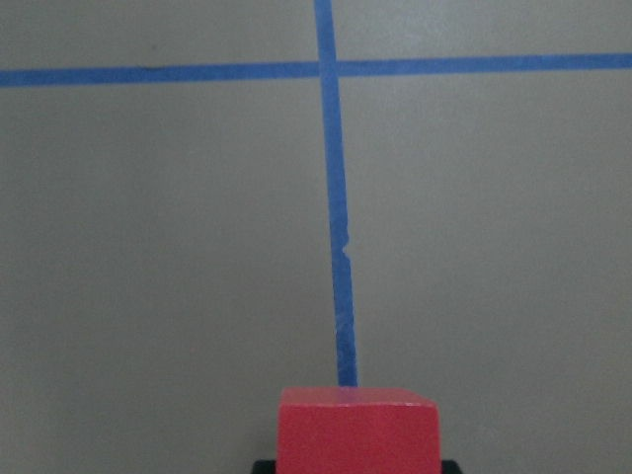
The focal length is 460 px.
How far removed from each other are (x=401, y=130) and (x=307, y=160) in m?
0.05

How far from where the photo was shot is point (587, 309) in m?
0.23

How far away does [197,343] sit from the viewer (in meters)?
0.21

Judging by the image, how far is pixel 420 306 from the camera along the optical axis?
22.2 cm

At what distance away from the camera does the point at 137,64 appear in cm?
23.3

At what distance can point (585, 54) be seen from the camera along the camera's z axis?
0.25 m

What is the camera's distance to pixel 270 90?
0.770 ft

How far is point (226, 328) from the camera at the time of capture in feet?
0.71

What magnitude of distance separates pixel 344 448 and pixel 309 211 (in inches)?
4.56

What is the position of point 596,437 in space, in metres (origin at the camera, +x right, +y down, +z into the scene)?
(0.134, 0.097, 0.216)

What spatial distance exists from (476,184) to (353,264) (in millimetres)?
76

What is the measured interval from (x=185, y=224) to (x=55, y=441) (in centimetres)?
11.4

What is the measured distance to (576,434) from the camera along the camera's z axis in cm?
21.6

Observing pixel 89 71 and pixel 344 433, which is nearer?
pixel 344 433

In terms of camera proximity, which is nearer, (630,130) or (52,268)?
(52,268)

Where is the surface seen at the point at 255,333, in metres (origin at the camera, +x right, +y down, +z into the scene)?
(-0.029, 0.047, 0.217)

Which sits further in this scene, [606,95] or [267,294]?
[606,95]

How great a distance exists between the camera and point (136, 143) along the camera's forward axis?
8.96 inches

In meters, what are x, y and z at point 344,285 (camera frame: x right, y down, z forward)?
(0.014, 0.025, 0.222)

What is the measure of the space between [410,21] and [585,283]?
16.4 centimetres

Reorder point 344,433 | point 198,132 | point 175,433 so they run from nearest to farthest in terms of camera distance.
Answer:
1. point 344,433
2. point 175,433
3. point 198,132

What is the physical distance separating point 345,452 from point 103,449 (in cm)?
12.7

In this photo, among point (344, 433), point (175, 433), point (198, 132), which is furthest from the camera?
point (198, 132)
